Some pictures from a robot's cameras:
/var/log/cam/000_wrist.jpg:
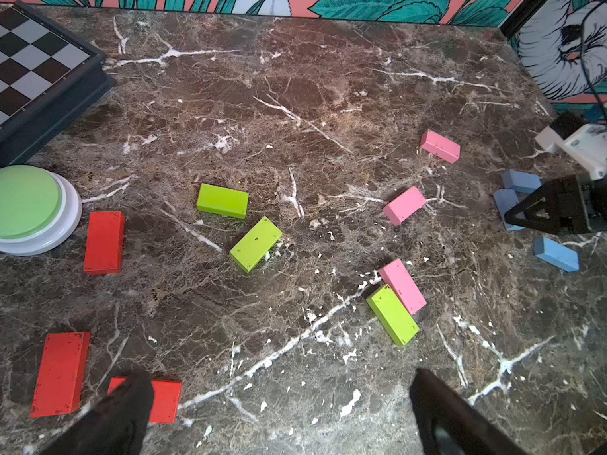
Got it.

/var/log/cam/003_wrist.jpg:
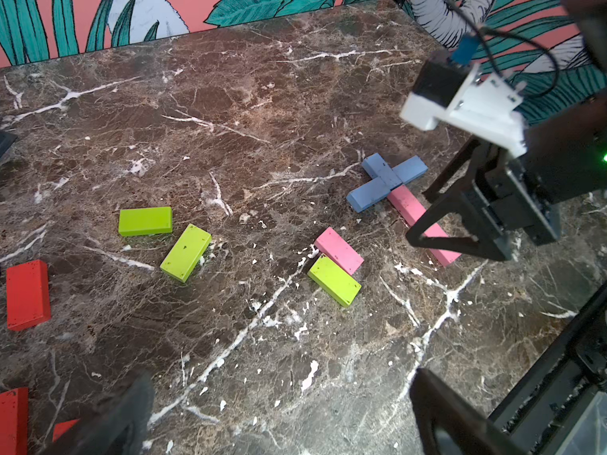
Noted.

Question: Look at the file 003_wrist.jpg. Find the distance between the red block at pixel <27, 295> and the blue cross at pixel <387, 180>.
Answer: 46.0 centimetres

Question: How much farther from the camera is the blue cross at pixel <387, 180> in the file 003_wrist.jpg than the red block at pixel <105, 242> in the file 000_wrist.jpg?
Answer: 13.2 centimetres

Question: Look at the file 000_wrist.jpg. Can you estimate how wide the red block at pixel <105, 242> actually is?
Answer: 3.5 centimetres

